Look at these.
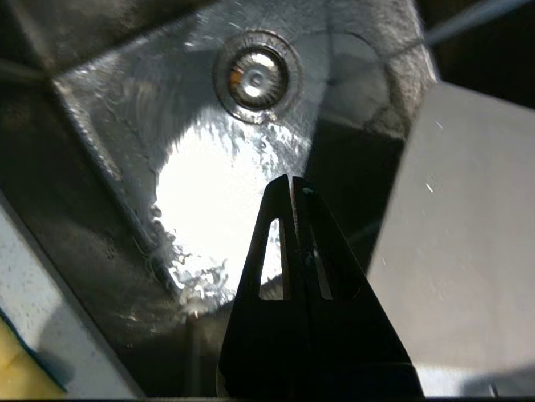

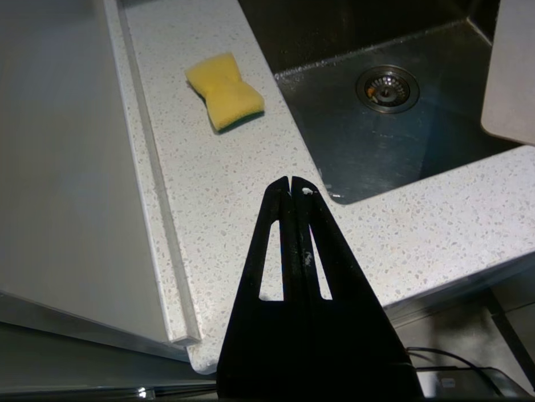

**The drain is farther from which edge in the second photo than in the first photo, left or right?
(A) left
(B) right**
A

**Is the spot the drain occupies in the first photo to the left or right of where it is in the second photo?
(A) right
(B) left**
B

